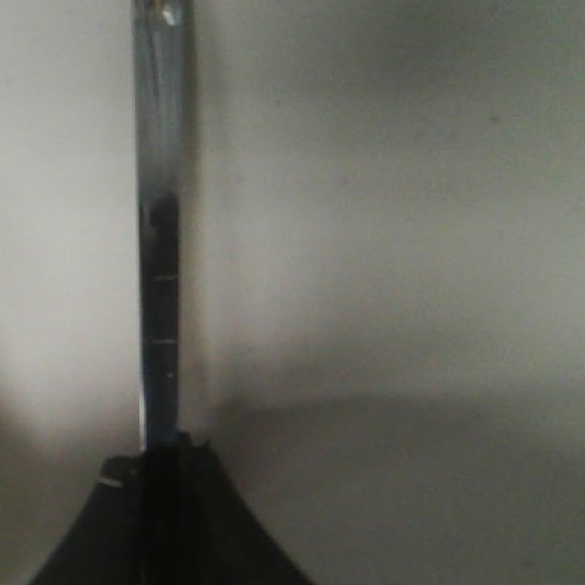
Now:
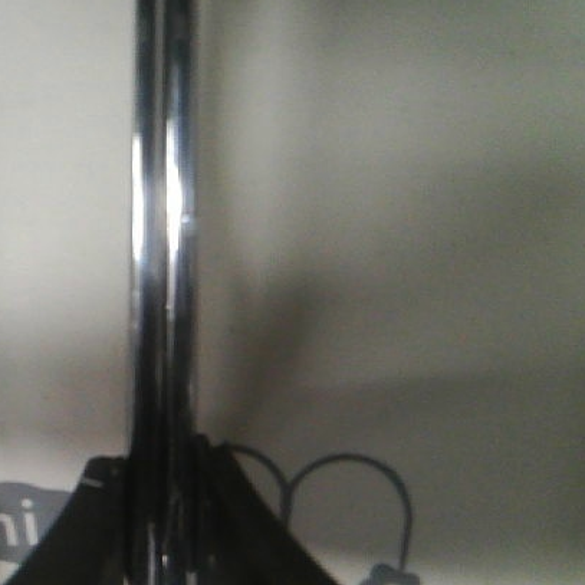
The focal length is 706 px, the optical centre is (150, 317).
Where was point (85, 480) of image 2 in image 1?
on the gripper
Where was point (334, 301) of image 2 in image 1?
out of view
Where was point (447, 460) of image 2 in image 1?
out of view
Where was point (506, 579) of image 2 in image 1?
out of view
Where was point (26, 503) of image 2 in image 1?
out of view
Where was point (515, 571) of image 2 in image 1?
out of view
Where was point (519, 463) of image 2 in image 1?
out of view
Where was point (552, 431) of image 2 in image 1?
out of view
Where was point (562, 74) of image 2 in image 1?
out of view
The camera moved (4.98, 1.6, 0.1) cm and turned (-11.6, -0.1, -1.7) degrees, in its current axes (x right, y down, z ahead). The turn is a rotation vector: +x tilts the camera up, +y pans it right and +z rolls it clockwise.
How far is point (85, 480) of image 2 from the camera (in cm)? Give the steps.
Match in image 1: it moves with the camera, so can't triangulate
Depth by eye ≈ 10.3 cm
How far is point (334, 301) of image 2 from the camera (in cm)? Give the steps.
Match in image 1: out of view, so can't triangulate
Depth by eye ≈ 12.4 cm
